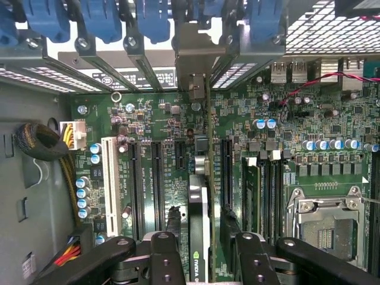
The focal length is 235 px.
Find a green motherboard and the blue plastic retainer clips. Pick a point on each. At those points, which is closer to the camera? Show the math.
Green motherboard: pixel (151, 128), depth ≈ 20.8 cm
Blue plastic retainer clips: pixel (155, 20), depth ≈ 8.6 cm
Depths: 8.6 < 20.8
Closer to the camera: blue plastic retainer clips
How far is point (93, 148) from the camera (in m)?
0.201
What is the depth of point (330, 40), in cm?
14.2
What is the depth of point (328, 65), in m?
0.181
